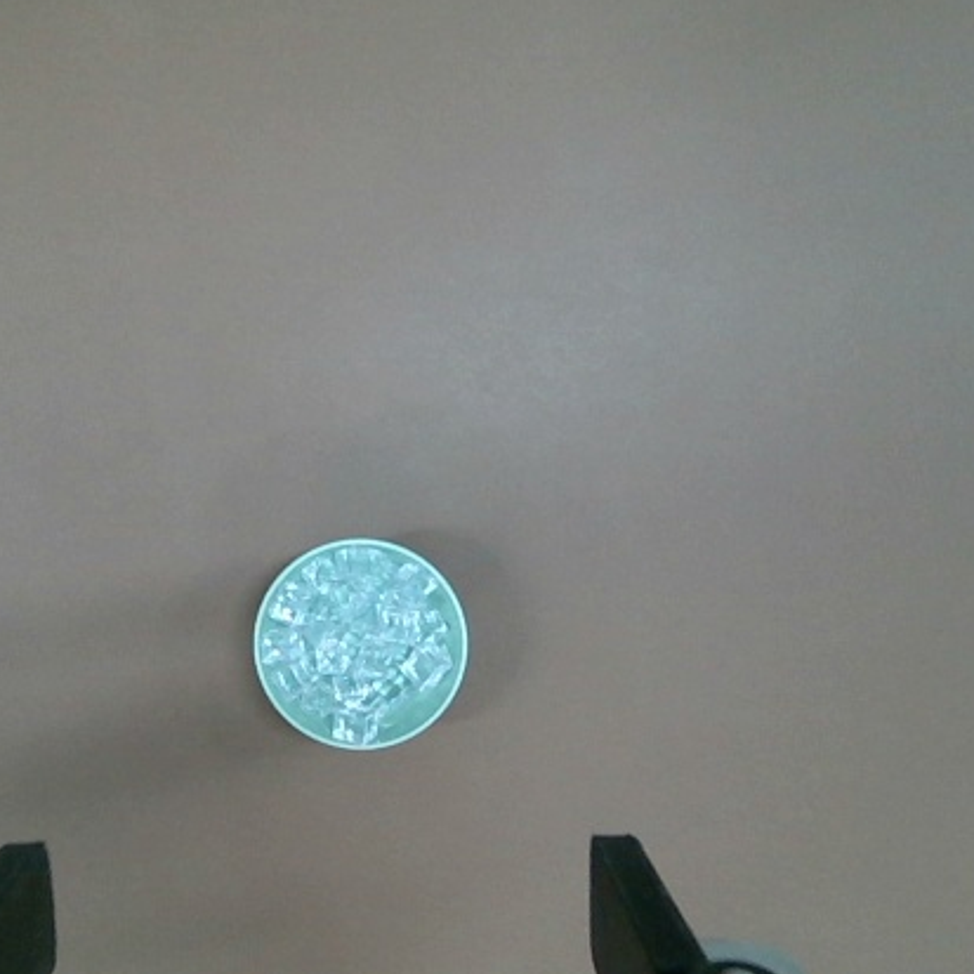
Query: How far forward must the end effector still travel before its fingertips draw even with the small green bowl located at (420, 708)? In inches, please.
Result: 16.1in
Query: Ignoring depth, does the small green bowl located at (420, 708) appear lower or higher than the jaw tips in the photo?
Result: higher
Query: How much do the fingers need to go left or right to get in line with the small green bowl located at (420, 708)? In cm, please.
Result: right by 3.9cm
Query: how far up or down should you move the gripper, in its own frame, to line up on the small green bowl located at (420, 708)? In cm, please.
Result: down by 10.6cm
